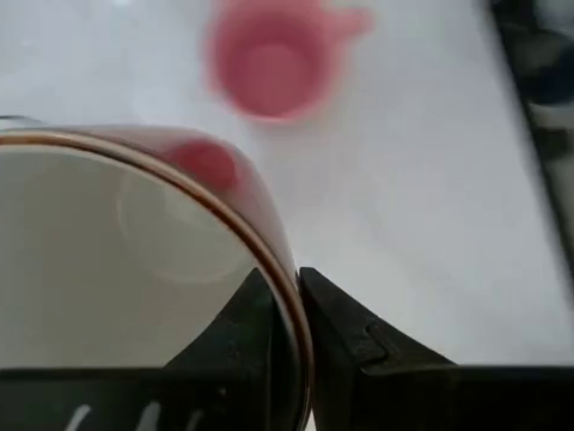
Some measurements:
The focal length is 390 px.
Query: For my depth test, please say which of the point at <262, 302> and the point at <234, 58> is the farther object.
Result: the point at <234, 58>
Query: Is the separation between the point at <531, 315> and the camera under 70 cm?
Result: yes
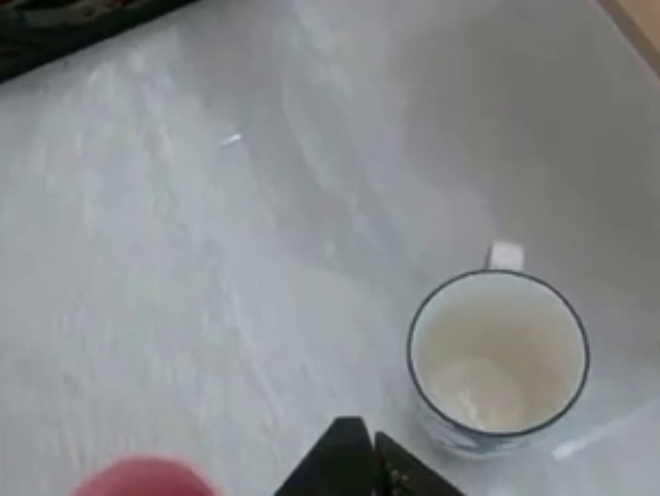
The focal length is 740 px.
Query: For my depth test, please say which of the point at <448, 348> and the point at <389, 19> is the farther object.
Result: the point at <389, 19>
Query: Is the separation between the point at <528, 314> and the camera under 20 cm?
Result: no
